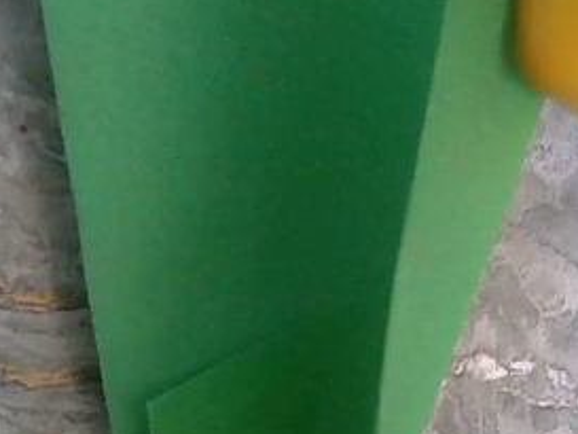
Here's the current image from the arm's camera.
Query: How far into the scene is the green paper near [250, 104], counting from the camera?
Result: About 7.6 cm.
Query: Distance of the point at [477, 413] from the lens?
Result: About 11.0 cm.
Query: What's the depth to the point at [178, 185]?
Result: About 7.4 cm.
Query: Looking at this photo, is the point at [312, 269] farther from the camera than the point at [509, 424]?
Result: No.
